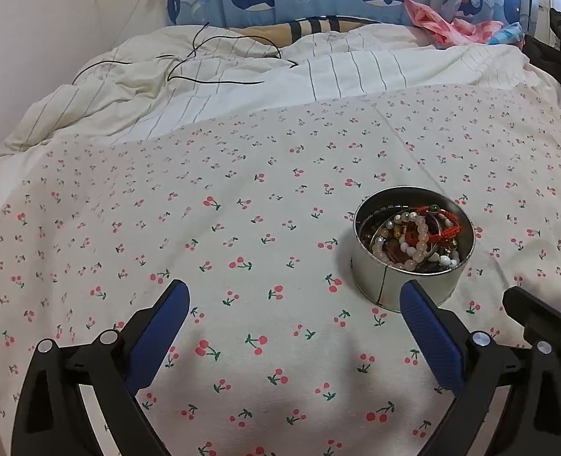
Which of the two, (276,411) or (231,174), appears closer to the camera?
(276,411)

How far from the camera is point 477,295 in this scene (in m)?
0.163

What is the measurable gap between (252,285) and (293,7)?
98.4 cm

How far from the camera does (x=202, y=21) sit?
719 millimetres

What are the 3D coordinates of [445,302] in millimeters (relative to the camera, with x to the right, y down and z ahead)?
(128, 61, 171)

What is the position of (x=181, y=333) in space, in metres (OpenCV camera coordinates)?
(-0.076, 0.082, 0.182)

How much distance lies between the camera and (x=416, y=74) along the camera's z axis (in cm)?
48.0

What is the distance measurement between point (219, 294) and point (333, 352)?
0.321ft

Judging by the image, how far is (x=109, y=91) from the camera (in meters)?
0.509

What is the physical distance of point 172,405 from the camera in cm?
14.3

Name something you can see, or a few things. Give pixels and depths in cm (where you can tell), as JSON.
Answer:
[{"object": "black cable", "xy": [216, 81]}, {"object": "cherry-print sheet", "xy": [252, 230], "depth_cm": 24.8}, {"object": "striped duvet", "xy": [295, 73], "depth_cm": 50.9}, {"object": "round metal tin", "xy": [373, 277], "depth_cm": 17.4}]

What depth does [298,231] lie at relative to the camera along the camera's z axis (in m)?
0.242

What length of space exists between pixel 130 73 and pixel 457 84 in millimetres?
835

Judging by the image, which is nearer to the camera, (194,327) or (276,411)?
(276,411)

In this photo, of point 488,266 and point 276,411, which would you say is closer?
point 276,411

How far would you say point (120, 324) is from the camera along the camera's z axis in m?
0.194

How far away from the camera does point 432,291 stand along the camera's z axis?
0.153 meters

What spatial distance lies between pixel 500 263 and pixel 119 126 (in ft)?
2.411
